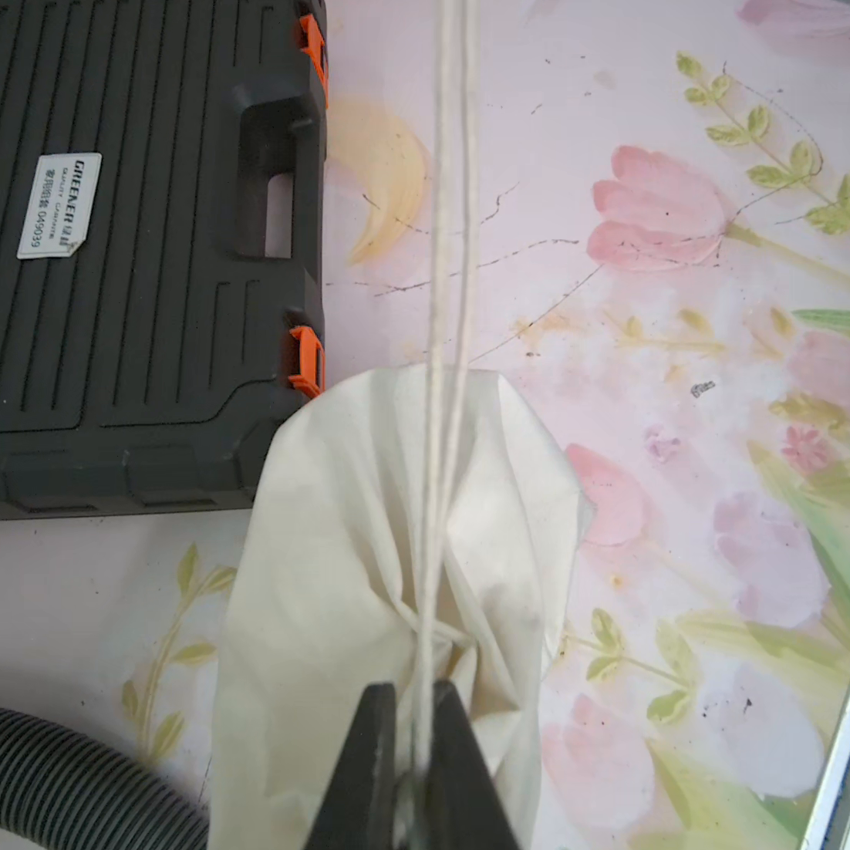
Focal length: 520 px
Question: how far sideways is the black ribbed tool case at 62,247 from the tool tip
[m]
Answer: left by 0.205

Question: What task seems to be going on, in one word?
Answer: Grasping

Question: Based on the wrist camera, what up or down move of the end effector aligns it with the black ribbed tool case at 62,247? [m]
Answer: up by 0.034

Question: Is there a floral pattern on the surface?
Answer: Yes, it has flowers

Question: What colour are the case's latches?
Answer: Orange

